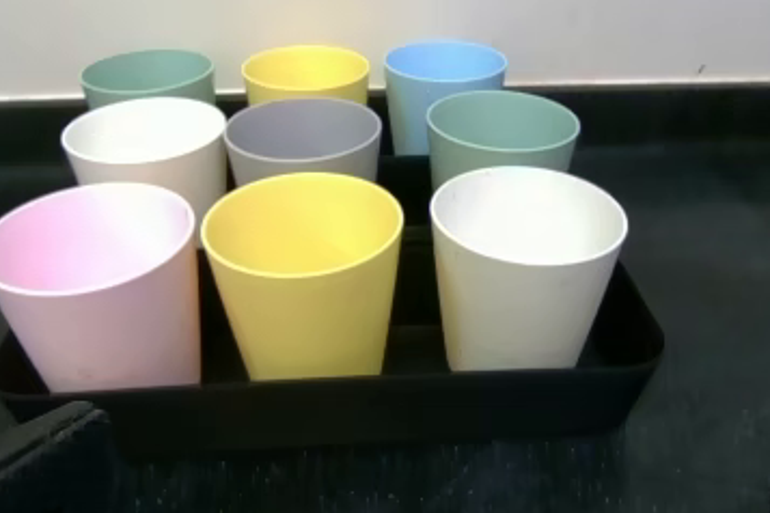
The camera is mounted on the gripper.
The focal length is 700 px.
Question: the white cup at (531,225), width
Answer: In reality, the white cup at (531,225) is 2.5in wide.

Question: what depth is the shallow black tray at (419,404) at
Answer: In camera coordinates, the shallow black tray at (419,404) has a depth of 10.5in.

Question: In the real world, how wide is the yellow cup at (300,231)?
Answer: The real-world width of the yellow cup at (300,231) is close to 2.5in.

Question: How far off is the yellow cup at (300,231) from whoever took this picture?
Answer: The camera is separated from the yellow cup at (300,231) by 11.7in.

